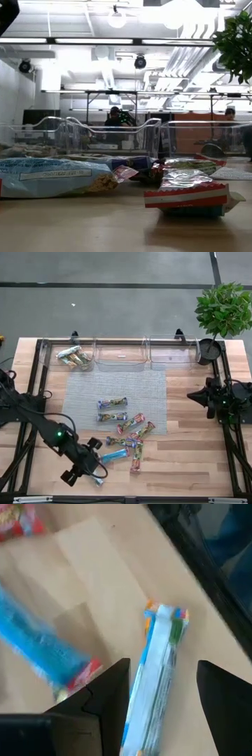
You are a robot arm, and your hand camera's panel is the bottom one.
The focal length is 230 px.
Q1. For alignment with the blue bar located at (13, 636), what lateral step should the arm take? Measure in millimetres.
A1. The side offset from the fingertips to the blue bar located at (13, 636) works out to 114 millimeters to the left.

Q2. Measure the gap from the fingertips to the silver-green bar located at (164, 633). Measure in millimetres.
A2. From the fingertips, the distance to the silver-green bar located at (164, 633) comes to 85 millimeters.

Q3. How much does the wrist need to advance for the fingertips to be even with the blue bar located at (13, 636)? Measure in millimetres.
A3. The forward offset of the blue bar located at (13, 636) from the gripper's fingertips along the gripper's axis is 65 millimeters.

